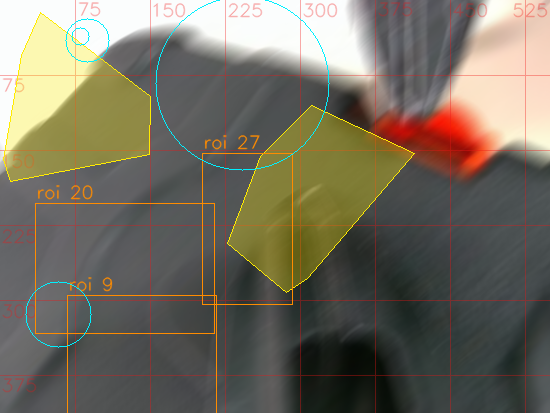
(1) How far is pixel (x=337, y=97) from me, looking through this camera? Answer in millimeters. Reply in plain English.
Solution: 122 millimetres.
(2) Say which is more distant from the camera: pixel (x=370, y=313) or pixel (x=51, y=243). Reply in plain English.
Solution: Farther: pixel (x=51, y=243)
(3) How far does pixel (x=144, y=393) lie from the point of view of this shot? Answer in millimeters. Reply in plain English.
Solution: About 99 millimetres from the camera.
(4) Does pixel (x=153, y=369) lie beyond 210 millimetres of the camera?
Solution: No
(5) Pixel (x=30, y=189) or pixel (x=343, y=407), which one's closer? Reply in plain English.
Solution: The nearer one is pixel (x=343, y=407).
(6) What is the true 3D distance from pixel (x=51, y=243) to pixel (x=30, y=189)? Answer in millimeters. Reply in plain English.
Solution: Estimated: 28 millimetres.
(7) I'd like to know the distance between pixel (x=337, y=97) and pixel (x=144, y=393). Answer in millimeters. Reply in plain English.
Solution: Around 87 millimetres, point to point.
